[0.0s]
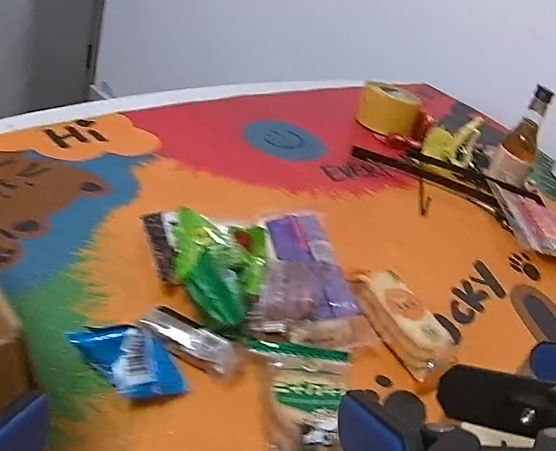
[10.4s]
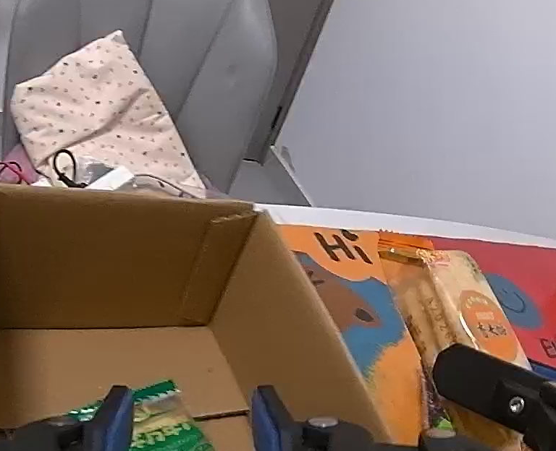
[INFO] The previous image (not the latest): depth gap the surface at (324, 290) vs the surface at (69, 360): 2.7 inches
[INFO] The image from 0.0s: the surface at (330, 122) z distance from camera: 26.3 inches
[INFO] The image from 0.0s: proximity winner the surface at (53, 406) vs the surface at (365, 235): the surface at (53, 406)
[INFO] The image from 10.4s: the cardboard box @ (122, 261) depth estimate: 11.3 inches
